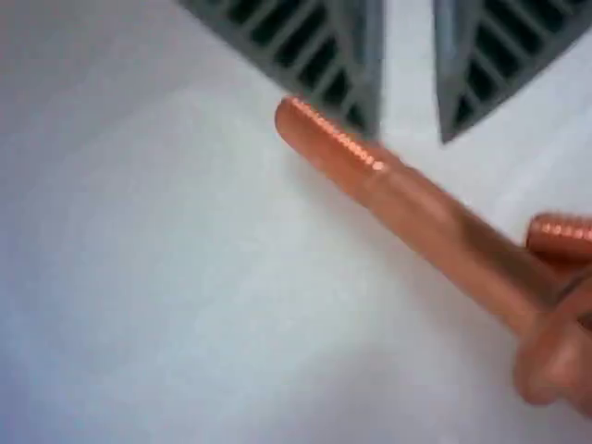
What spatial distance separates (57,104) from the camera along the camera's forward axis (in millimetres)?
149

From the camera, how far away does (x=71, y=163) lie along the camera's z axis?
0.518 feet

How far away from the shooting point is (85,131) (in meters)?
0.154

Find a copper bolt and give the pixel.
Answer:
(416, 217)
